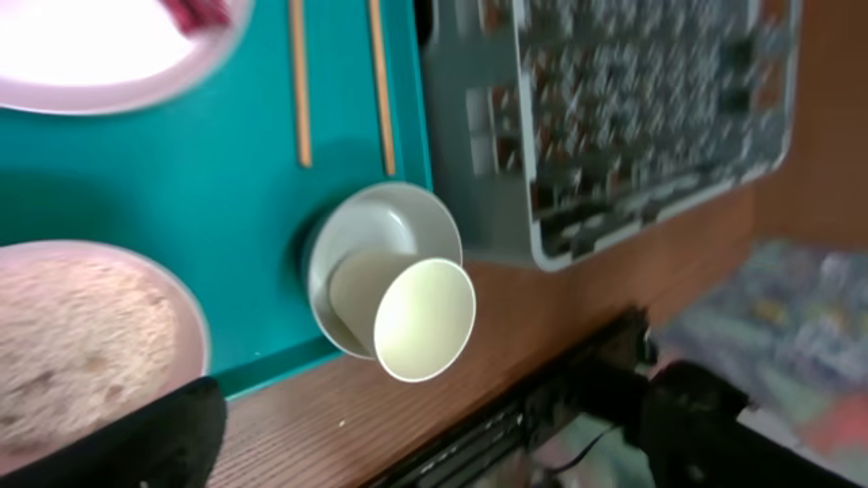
Left or right of the claw is the teal tray @ (172, 180)? Return JSON.
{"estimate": "left"}
How far off is the small white plate @ (393, 217) from whoever took this picture (m)? Return JSON.
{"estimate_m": 0.334}
How far should the end effector advance along its axis to be level with the teal tray @ (172, 180) (m)? Return JSON.
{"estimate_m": 0.173}
Is the small white plate @ (393, 217) left or right of the robot hand? Return JSON.
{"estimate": "left"}
